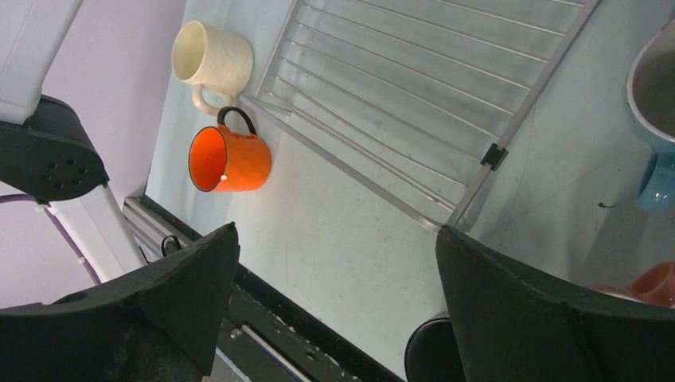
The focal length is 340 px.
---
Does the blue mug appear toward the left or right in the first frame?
right

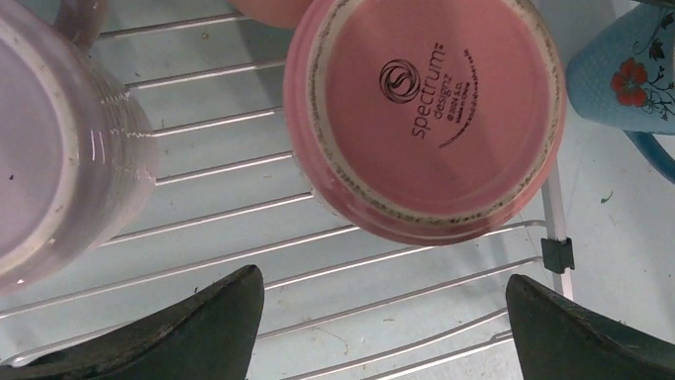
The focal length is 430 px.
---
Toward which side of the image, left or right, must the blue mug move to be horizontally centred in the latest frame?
left

